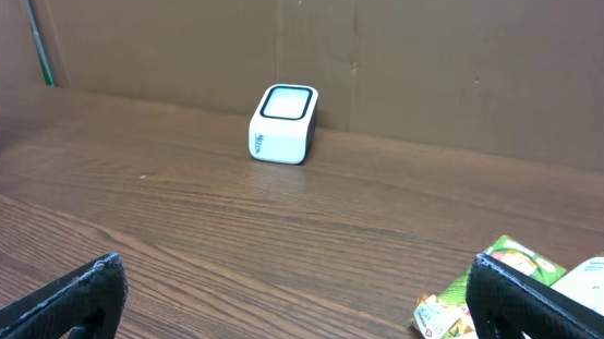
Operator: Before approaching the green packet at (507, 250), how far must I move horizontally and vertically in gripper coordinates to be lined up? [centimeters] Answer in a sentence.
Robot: To line the gripper up with the green packet at (507, 250) in its own frame, it should move 18.5 cm right and 14.0 cm down.
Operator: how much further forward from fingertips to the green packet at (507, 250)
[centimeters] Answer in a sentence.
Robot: The gripper's remaining advance to be level with the green packet at (507, 250) is 16.9 cm.
